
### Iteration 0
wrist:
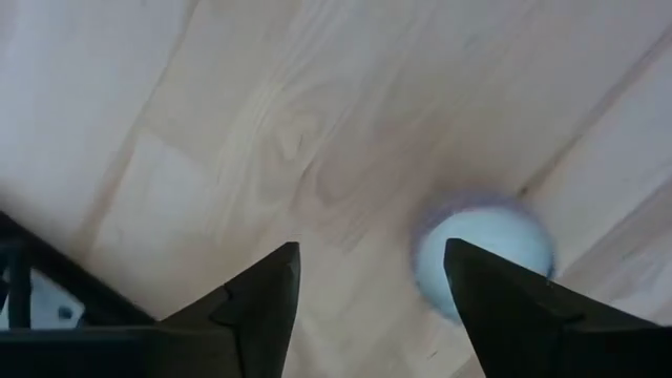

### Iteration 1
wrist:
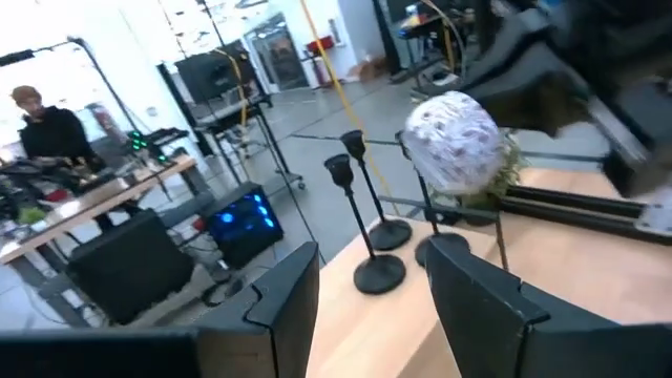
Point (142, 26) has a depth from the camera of 350.7cm.
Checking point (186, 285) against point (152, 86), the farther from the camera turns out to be point (152, 86).
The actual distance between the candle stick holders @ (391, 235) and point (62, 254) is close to 277.8cm.
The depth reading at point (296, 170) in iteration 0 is 19.2cm.
